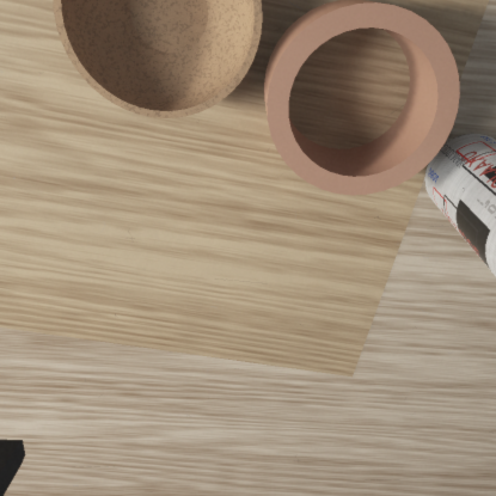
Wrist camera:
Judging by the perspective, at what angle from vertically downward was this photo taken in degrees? 29
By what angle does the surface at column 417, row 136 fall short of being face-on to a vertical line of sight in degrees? 89
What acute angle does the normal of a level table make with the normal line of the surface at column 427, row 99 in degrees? 90
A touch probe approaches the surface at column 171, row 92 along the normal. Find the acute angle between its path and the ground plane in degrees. 36
